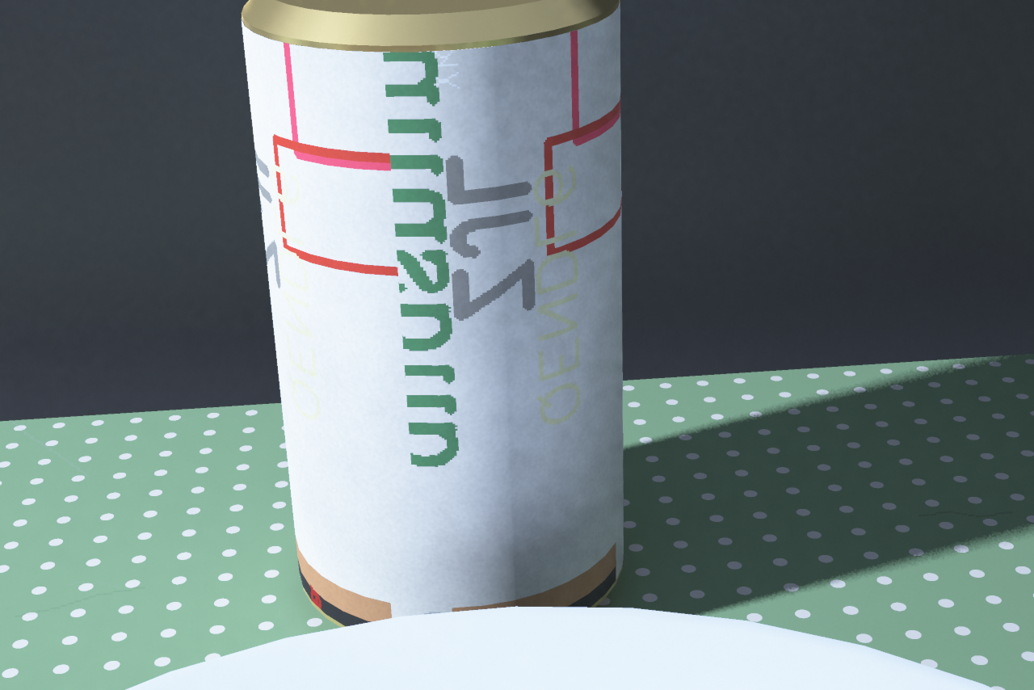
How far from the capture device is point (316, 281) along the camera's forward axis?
27.4 centimetres

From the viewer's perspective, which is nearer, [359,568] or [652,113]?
[359,568]

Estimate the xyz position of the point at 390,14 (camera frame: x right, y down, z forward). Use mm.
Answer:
(-20, -52, 252)

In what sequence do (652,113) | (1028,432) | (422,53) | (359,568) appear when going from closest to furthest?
1. (422,53)
2. (359,568)
3. (1028,432)
4. (652,113)

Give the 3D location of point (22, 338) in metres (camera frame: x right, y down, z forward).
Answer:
(-0.136, -0.002, 0.437)

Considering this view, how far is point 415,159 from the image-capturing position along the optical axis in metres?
0.258

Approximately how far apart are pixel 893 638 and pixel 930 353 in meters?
0.175

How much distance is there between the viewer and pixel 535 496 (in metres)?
0.288

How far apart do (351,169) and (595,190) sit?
0.142 ft

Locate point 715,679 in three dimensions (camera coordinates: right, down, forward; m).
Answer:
(0.033, 0.055, 0.262)

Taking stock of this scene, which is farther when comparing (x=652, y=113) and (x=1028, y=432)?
(x=652, y=113)

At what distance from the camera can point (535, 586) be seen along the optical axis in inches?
11.63

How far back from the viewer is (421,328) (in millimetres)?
270

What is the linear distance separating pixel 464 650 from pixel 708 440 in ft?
0.411

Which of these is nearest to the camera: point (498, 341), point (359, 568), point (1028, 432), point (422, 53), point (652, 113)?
point (422, 53)

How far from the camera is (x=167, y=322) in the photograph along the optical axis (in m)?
0.439

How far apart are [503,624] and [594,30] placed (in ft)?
0.332

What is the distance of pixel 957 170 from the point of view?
439 mm

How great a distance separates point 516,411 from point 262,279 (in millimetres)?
174

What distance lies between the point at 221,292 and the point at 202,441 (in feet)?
0.207

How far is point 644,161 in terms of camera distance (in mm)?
431

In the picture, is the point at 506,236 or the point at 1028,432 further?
the point at 1028,432

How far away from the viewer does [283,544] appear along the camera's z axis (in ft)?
1.121
